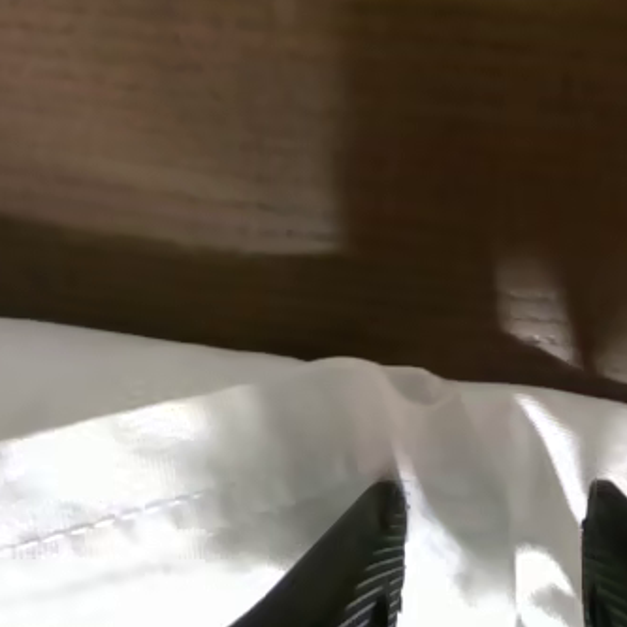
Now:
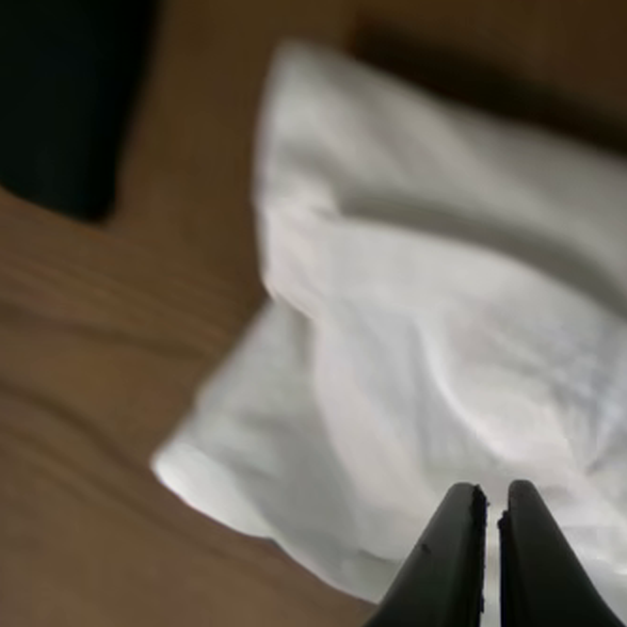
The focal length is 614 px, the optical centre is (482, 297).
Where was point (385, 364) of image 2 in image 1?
out of view
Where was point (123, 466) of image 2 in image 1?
out of view
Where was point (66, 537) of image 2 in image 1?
out of view
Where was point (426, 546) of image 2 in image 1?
on the gripper
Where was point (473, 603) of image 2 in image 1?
on the gripper
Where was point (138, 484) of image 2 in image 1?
out of view
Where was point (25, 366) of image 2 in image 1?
out of view
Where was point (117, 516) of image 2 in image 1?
out of view
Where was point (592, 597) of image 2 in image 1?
on the gripper
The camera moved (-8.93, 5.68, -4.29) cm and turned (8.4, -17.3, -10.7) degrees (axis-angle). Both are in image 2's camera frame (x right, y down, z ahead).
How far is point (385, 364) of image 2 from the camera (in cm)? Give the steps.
In image 1: out of view, so can't triangulate
Depth by eye ≈ 15.4 cm
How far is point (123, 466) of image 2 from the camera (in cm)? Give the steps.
In image 1: out of view, so can't triangulate
Depth by eye ≈ 27.5 cm
